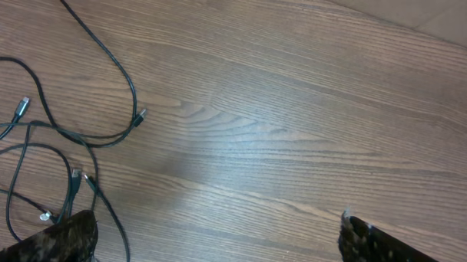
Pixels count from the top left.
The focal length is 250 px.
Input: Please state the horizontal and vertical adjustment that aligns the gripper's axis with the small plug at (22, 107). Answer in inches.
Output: 11.7 inches left, then 1.9 inches down
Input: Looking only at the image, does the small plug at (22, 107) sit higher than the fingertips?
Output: yes
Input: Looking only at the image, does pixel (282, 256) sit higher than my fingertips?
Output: no
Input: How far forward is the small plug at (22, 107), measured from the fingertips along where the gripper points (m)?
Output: 0.278 metres
